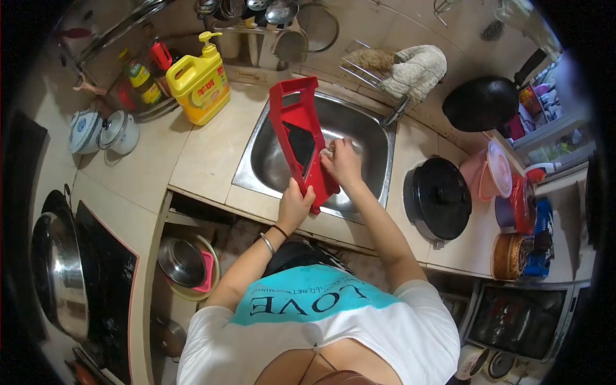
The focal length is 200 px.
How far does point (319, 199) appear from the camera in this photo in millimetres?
478

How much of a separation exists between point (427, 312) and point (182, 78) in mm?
614

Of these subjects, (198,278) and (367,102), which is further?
(198,278)

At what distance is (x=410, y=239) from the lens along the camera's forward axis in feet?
1.68

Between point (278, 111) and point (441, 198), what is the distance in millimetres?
499

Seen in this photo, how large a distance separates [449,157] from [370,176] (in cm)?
32.5

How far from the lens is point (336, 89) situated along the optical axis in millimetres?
553

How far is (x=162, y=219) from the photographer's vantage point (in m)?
0.47

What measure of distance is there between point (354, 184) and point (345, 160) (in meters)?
0.06

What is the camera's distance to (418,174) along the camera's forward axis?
49.2 centimetres

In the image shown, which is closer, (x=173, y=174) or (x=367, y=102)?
(x=173, y=174)

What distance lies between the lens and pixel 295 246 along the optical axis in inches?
16.15

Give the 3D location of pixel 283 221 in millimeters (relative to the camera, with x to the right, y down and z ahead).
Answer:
(-37, 47, 424)

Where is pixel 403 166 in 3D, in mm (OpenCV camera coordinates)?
(316, -102, 541)

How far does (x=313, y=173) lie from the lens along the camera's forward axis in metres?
0.47

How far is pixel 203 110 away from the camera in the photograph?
426 mm

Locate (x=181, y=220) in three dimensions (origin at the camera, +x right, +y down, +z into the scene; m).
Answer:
(-0.447, 0.077, 0.635)

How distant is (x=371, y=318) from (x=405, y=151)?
0.52 metres

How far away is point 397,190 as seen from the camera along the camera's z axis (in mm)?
523

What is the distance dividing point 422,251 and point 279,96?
0.57 m

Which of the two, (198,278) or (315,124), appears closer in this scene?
(315,124)
